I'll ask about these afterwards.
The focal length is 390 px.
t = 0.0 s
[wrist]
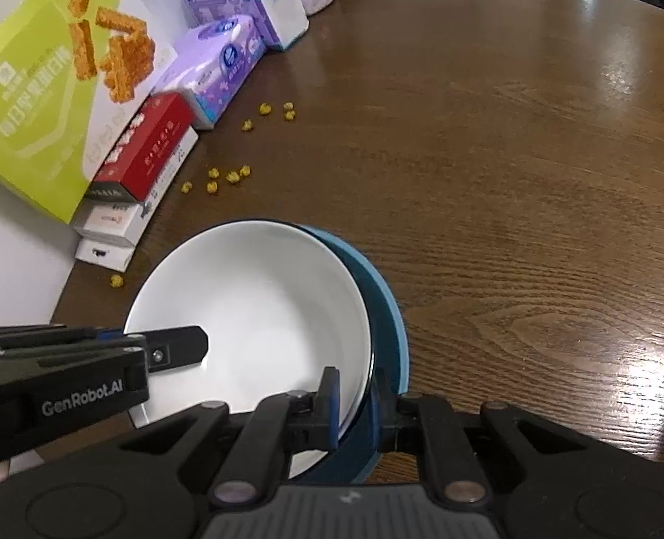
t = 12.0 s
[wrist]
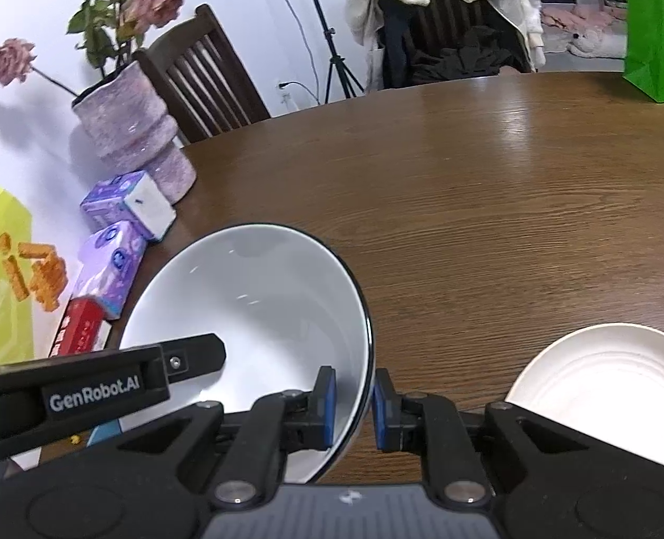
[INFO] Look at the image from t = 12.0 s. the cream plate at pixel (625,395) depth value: 22.9 cm.
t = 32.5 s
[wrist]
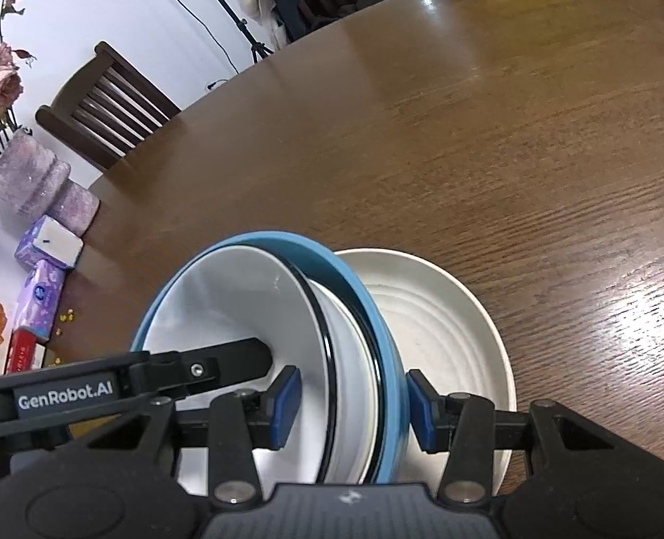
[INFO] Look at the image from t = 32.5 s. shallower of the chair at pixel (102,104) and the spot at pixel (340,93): The spot at pixel (340,93).
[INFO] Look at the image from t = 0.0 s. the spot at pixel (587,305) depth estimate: 21.4 cm.
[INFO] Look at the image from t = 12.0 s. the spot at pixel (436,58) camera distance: 115.1 cm.
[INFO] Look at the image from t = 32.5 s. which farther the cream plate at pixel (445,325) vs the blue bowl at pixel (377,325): The cream plate.
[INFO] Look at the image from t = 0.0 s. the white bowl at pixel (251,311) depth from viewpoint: 17.5 cm.
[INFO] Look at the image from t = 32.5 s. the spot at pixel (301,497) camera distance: 5.5 cm.
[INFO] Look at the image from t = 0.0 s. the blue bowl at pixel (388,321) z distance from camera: 15.6 cm.
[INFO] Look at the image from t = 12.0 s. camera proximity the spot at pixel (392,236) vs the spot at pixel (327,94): The spot at pixel (392,236).
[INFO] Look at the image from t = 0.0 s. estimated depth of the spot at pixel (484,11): 38.3 cm.
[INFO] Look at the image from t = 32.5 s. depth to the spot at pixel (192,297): 16.0 cm.
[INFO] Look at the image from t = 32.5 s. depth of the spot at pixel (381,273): 24.0 cm.
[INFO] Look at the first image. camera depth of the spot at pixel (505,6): 38.3 cm.
